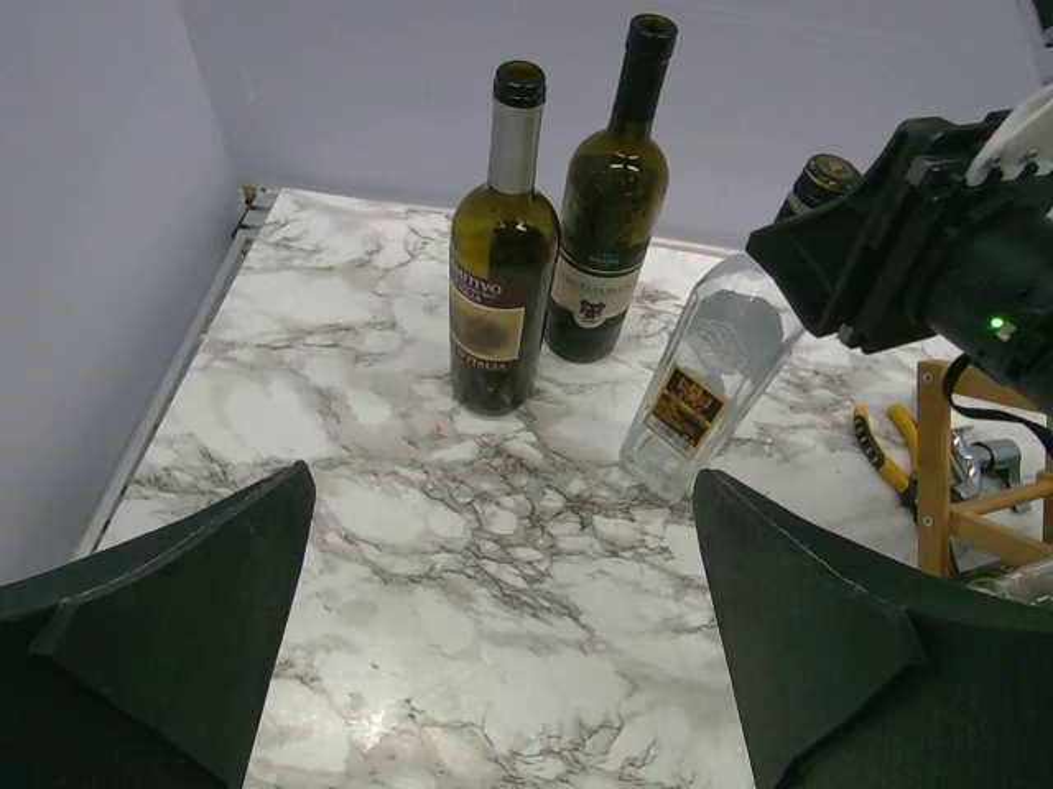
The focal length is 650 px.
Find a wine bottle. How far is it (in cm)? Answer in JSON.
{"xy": [619, 171], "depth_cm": 44.5}
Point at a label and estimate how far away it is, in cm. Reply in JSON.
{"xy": [685, 411], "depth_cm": 44.2}
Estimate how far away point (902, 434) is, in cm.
59.4
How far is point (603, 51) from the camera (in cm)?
56.0
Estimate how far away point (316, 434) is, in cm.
53.8
